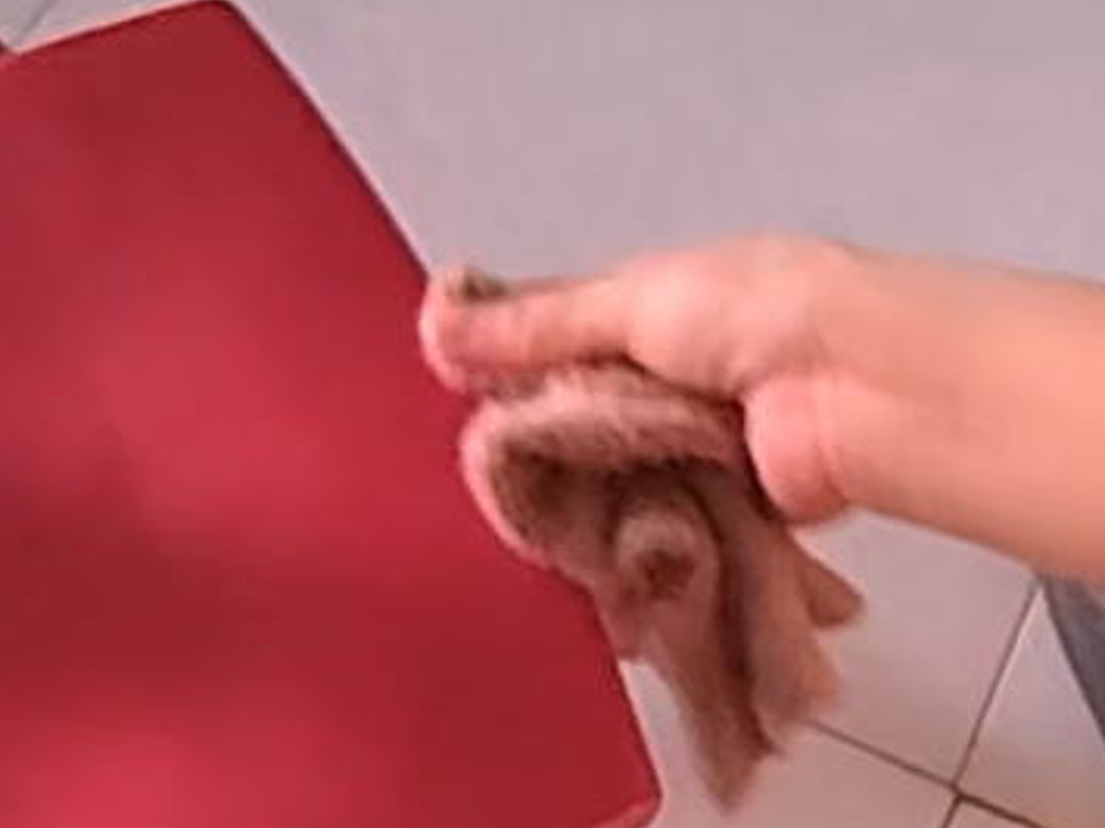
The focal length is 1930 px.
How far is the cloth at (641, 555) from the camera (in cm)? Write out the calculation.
Edges: (487, 397), (779, 755)
Physical size ≈ 11.5 cm
Size in pixels = √((779 - 487)² + (755 - 397)²) = 462 px
Depth = focal length × physical size / size in pixels = 1930 × 11.5 / 462 = 48.0 cm
